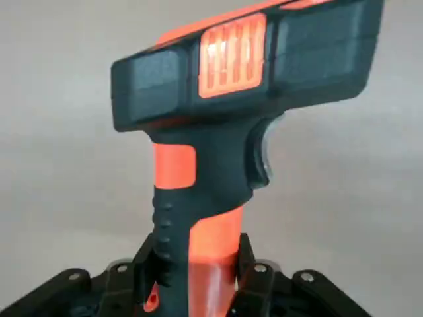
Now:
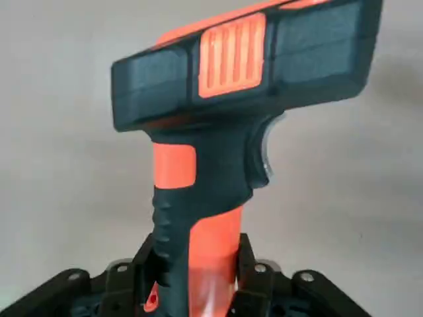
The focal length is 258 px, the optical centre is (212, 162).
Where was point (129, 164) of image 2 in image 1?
hidden
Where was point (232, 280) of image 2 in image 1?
moved
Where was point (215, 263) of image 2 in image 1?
moved
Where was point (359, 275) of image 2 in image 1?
out of view
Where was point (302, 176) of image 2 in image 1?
[392, 247]
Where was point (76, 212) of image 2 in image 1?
hidden
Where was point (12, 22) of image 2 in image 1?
[59, 102]
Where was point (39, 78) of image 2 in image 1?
[93, 163]
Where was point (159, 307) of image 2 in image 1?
moved
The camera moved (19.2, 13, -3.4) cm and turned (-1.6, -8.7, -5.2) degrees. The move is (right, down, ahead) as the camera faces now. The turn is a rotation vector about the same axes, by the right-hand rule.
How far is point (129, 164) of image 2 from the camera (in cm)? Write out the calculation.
Same point in image 1: hidden, so can't triangulate
Depth by eye ≈ 45.5 cm
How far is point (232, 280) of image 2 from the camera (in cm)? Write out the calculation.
Same point in image 1: it moved, so can't triangulate
Depth by eye ≈ 12.7 cm
